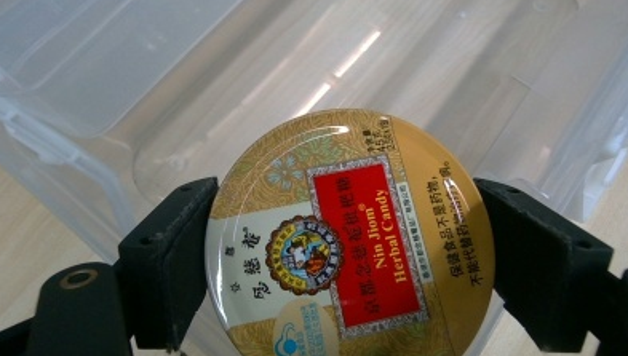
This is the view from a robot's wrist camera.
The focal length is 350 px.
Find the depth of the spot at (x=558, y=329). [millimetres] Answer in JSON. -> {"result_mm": 69}
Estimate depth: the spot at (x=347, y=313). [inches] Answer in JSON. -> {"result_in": 3.0}
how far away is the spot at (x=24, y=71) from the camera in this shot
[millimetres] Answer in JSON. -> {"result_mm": 230}
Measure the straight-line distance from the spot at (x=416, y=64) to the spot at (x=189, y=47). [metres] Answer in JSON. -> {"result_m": 0.156}
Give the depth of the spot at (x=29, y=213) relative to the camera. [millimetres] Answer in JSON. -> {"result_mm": 206}
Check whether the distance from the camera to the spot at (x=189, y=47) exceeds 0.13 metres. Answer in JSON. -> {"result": true}
